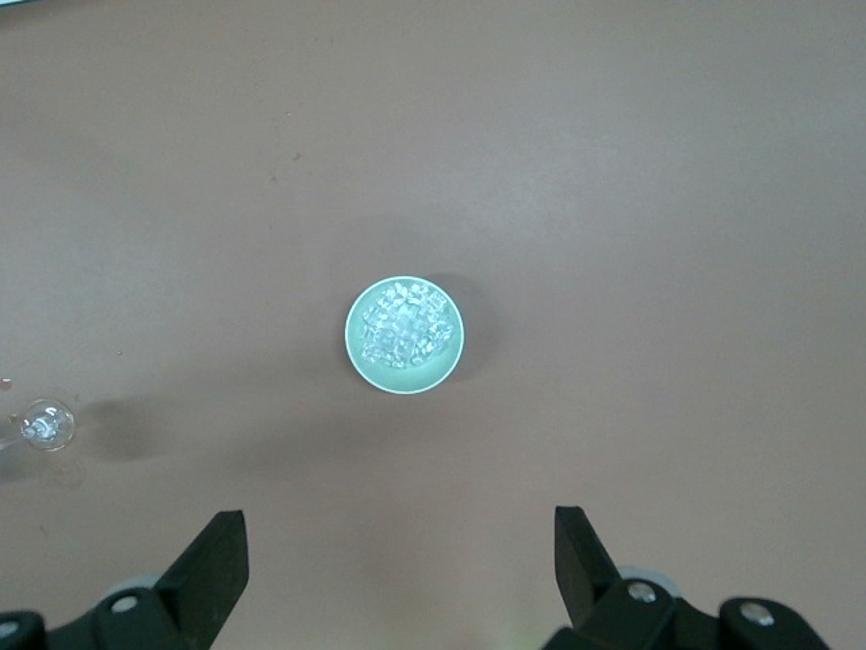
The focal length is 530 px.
depth from camera for the ice bowl
Use inches. No need to be exact. 24
Judging by the image, how wide do you think the ice bowl is? Use inches. No need to be exact. 5
